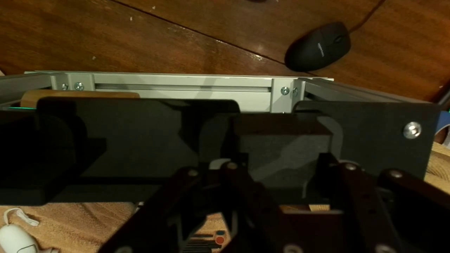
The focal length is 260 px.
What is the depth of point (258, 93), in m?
0.412
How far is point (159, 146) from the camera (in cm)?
18.9
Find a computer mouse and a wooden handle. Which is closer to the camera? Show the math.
Computer mouse: pixel (321, 47), depth ≈ 40.8 cm
Wooden handle: pixel (32, 96), depth ≈ 26.7 cm
Compare the depths: 26.7 < 40.8
Answer: wooden handle
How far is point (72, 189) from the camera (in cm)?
18.2
